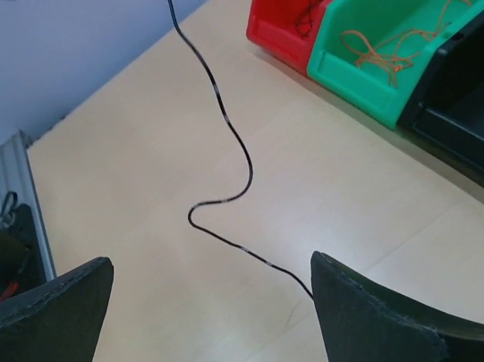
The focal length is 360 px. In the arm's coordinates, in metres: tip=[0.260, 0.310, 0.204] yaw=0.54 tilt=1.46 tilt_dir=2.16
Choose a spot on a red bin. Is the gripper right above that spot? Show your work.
Red bin: at (287, 37)
Going straight down, the gripper lands at: (301, 348)
Error right in the picture ≈ 0.040 m (as if seen from straight overhead; perspective puts the point's pixel left of the landing spot)
Error up in the picture ≈ 0.319 m
Picture right, in the arm's axes = (cos(yaw), sin(yaw)) = (cos(0.54), sin(0.54)) = (0.858, 0.514)
Picture up, in the arm's axes = (-sin(yaw), cos(yaw)) = (-0.514, 0.858)
Move = error right × picture right + error up × picture up = 0.040 × (0.858, 0.514) + 0.319 × (-0.514, 0.858) = (-0.130, 0.294) m
Target = tip + move = (0.260, 0.310) + (-0.130, 0.294) = (0.130, 0.604) m
Distance to move = √((-0.130)² + 0.294²) = 0.321 m
Lined up (within 0.02 m)? 0.321 ≥ 0.02, so no
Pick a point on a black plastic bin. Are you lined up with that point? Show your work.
Black plastic bin: at (456, 107)
Going straight down, the gripper lands at: (301, 348)
Error right in the picture ≈ 0.171 m
Error up in the picture ≈ 0.189 m
Picture right, in the arm's axes = (cos(yaw), sin(yaw)) = (cos(0.54), sin(0.54)) = (0.858, 0.514)
Picture up, in the arm's axes = (-sin(yaw), cos(yaw)) = (-0.514, 0.858)
Move = error right × picture right + error up × picture up = 0.171 × (0.858, 0.514) + 0.189 × (-0.514, 0.858) = (0.050, 0.250) m
Target = tip + move = (0.260, 0.310) + (0.050, 0.250) = (0.310, 0.560) m
Distance to move = √(0.050² + 0.250²) = 0.255 m
Lined up (within 0.02 m)? 0.255 ≥ 0.02, so no
